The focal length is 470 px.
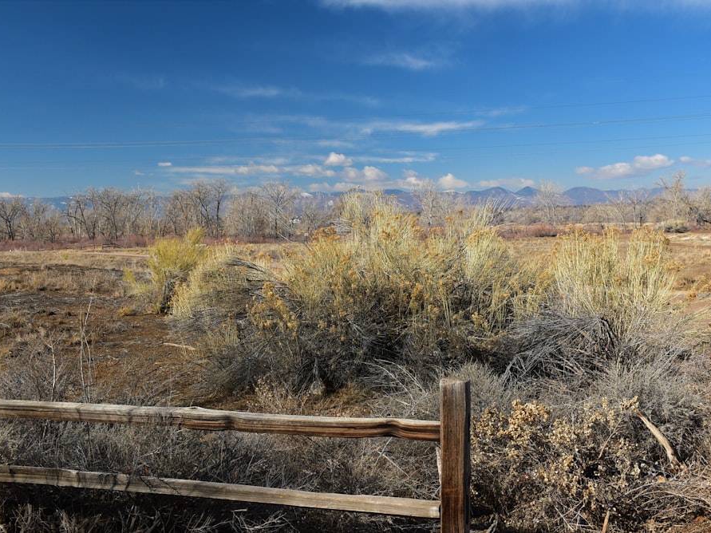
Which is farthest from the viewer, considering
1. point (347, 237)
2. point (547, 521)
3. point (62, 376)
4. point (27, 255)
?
point (27, 255)

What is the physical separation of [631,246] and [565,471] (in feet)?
14.2

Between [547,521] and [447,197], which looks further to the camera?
[447,197]

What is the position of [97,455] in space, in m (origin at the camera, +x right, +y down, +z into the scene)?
(-1.76, 1.29, 3.29)

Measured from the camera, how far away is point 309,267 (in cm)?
608

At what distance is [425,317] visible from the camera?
5.46 meters

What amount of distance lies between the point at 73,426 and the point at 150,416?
135cm

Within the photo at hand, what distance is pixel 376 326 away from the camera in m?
5.59

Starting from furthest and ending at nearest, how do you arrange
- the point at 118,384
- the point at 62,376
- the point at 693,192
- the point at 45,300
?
1. the point at 693,192
2. the point at 45,300
3. the point at 118,384
4. the point at 62,376

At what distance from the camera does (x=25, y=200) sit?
72.2 m

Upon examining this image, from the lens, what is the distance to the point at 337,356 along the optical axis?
5527mm

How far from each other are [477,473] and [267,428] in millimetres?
1552

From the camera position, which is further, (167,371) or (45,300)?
(45,300)

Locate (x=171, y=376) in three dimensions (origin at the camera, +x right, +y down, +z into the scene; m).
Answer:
(-2.39, 1.43, 6.25)

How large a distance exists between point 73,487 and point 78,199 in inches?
3060

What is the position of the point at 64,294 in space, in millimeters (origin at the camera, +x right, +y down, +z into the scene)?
(-7860, 767, 13041)

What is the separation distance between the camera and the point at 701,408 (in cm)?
366

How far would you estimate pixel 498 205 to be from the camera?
755 centimetres

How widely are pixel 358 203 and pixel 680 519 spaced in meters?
5.40

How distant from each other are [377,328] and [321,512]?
276 centimetres

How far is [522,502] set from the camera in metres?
3.11

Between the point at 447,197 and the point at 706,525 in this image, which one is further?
the point at 447,197

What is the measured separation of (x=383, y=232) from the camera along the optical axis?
6195mm
